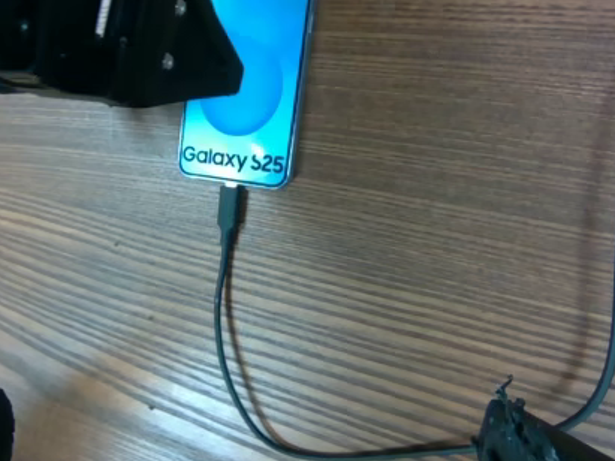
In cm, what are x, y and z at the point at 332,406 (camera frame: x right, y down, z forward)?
(1.3, 9.7, 26.7)

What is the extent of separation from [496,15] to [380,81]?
0.055 meters

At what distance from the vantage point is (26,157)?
323 millimetres

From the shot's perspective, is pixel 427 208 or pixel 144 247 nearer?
pixel 427 208

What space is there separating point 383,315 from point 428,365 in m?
0.033

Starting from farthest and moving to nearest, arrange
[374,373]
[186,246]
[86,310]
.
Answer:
[86,310]
[186,246]
[374,373]

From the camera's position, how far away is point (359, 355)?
0.260 metres

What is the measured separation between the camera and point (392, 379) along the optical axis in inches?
10.08

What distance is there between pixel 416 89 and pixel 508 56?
0.131 ft

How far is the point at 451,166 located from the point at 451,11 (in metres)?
0.071

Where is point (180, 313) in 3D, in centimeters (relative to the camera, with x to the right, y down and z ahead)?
(-7.9, 5.2, 29.4)

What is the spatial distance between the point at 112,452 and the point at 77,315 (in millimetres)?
101

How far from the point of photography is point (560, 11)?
22.2 centimetres

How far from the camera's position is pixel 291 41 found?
249 millimetres

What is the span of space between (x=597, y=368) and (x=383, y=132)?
0.469ft

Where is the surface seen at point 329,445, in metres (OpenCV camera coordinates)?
(0.012, 0.120, 0.270)

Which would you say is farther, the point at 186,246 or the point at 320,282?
the point at 186,246

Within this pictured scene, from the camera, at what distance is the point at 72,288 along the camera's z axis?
0.320 meters

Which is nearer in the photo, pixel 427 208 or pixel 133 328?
pixel 427 208

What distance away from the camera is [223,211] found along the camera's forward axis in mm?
272

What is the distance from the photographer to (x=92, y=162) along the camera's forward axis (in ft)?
1.002

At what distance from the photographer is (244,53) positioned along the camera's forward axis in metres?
0.257

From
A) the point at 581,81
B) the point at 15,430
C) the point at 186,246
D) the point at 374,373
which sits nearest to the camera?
the point at 581,81
